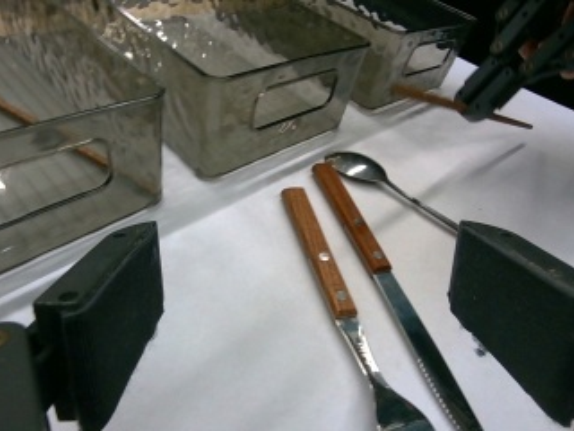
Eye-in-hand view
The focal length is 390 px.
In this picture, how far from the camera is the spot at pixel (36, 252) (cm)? 19.4
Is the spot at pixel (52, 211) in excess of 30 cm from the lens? Nope
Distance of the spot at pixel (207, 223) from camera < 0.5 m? Yep
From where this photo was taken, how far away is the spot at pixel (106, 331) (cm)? 6.9
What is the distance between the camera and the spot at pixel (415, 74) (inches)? 15.4
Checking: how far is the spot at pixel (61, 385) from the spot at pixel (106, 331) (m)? 0.011
